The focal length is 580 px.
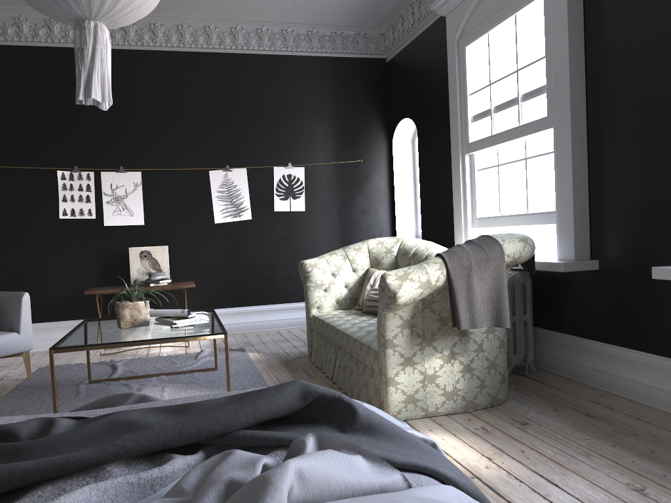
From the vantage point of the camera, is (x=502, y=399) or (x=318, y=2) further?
(x=318, y=2)

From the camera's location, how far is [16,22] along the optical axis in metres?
6.57

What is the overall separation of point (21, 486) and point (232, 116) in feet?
21.5

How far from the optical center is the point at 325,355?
5.00 m

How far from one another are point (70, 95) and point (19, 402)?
12.7ft

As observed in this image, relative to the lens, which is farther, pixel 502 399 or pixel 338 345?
pixel 338 345

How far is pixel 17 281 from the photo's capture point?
6712 millimetres

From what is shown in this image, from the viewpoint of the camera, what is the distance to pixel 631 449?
2.99 meters

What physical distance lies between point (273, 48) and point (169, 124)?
1634 mm

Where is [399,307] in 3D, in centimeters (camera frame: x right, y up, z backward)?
(38, -26, -342)

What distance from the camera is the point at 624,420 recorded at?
135 inches

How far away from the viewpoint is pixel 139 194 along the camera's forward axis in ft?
23.1

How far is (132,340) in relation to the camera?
3.74 m

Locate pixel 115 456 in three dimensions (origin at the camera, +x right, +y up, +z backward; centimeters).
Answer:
(-46, -41, -122)

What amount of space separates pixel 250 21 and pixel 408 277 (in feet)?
16.8

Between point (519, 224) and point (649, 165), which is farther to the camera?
point (519, 224)

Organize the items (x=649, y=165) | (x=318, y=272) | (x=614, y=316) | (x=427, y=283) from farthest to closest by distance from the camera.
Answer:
(x=318, y=272), (x=614, y=316), (x=649, y=165), (x=427, y=283)

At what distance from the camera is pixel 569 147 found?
412cm

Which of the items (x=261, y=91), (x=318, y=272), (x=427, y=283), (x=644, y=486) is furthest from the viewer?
(x=261, y=91)

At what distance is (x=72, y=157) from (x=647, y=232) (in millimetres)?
6058

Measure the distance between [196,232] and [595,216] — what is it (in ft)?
15.5

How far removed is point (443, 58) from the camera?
6210 mm

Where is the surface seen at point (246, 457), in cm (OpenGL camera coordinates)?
(-17, -38, -113)
